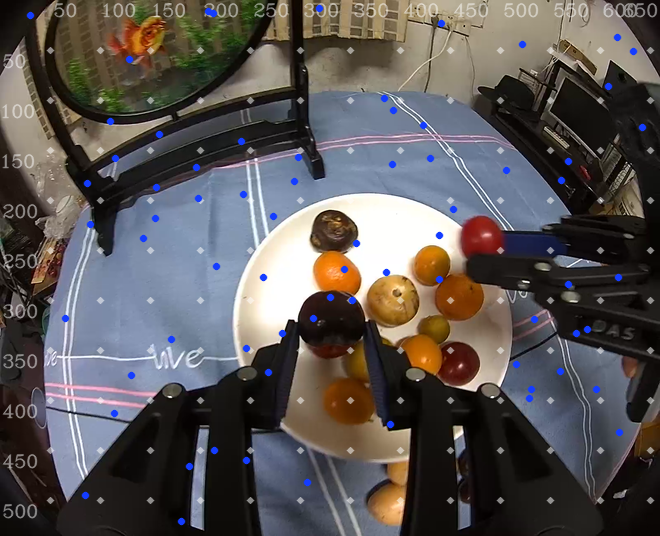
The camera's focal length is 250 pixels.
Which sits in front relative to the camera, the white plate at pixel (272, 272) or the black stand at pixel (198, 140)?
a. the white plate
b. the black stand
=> a
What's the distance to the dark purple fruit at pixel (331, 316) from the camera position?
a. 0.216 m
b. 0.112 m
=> b
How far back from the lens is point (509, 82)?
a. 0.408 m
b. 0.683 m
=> b
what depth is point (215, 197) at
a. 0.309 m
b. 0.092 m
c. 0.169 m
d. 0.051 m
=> a
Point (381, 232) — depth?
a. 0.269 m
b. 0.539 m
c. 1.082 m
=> a
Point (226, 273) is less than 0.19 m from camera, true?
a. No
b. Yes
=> a
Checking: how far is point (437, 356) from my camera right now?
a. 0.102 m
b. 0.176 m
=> b
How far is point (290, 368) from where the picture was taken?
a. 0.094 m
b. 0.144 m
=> a
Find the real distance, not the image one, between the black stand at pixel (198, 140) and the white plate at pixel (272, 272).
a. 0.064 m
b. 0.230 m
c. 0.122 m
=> b
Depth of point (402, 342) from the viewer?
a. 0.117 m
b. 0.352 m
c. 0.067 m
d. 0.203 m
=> d
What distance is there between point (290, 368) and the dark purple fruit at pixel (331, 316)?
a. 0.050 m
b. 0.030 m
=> b
